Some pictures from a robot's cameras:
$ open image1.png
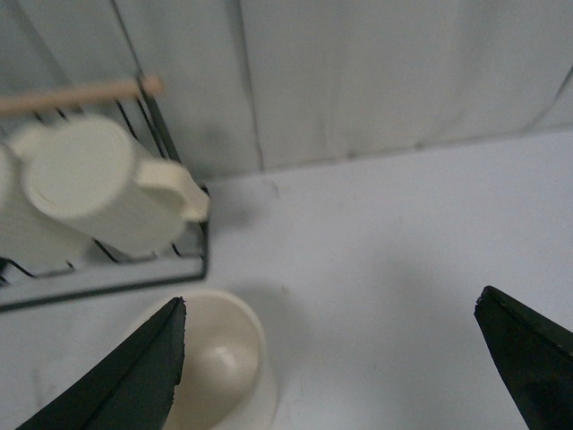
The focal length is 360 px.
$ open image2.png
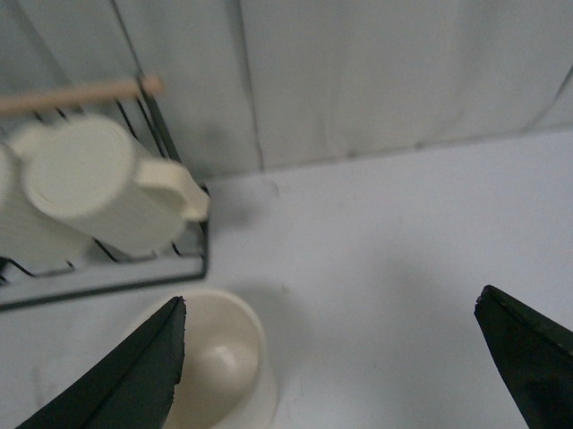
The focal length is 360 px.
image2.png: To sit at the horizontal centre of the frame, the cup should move right.
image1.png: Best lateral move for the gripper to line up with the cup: left.
